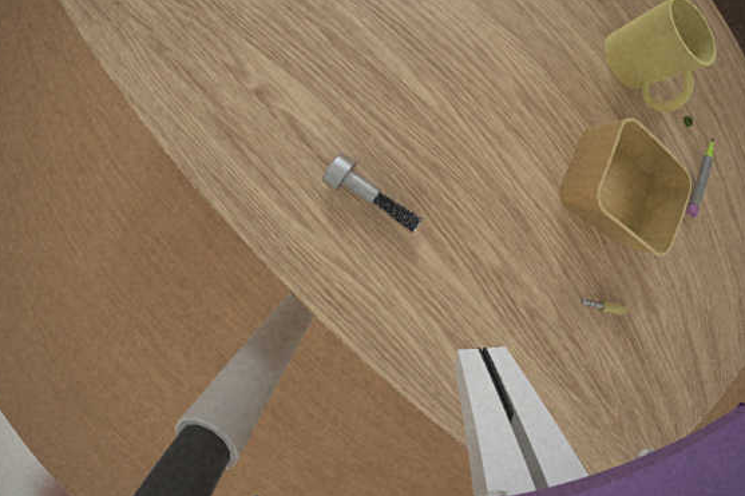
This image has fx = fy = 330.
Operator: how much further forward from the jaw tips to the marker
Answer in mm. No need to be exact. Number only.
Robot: 181
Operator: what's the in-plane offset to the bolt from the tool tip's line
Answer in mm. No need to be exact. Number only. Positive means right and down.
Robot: [-41, -21]
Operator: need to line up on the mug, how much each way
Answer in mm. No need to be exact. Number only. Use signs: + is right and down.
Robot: [213, -172]
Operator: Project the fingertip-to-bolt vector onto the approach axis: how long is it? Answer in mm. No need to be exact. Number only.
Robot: 178
